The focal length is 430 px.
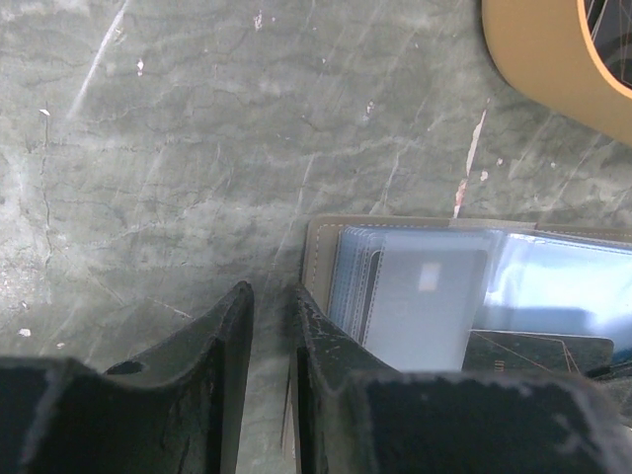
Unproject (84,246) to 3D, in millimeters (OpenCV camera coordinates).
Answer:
(-72, 3, 128)

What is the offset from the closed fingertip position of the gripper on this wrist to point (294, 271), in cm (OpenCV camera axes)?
(0.9, -0.6, 0.8)

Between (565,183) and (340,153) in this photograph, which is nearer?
(340,153)

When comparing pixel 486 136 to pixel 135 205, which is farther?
pixel 486 136

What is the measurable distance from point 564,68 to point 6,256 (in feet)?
0.584

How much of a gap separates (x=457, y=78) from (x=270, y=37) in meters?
0.073

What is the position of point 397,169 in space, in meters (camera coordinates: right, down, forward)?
(0.030, -0.025, 0.162)

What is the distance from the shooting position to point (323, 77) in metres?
0.142

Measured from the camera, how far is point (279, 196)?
0.147 m

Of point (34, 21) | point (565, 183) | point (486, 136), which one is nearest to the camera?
point (34, 21)

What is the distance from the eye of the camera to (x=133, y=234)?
5.21 inches

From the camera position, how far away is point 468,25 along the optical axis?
0.517 feet

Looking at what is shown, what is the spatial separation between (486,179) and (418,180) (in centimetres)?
3.2

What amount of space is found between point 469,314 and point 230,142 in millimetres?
113

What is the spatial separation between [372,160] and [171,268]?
0.264ft

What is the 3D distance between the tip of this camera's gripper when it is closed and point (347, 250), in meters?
0.031

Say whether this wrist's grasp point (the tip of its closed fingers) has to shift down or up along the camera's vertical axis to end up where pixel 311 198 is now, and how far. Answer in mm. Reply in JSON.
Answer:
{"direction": "up", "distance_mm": 32}

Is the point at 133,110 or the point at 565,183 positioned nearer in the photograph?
the point at 133,110

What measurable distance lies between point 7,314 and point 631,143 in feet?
0.782

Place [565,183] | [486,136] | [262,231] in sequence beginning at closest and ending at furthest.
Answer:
[262,231] < [486,136] < [565,183]

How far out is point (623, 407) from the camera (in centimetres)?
16.7

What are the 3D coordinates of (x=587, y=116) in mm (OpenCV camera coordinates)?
(98, -44, 161)

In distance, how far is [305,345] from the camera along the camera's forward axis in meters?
0.090

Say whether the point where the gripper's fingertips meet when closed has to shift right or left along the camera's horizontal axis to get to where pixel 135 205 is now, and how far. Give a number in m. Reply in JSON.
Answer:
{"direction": "left", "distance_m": 0.040}

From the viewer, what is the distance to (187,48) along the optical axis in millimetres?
125

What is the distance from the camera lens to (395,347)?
163 mm

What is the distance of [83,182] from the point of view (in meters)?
0.123
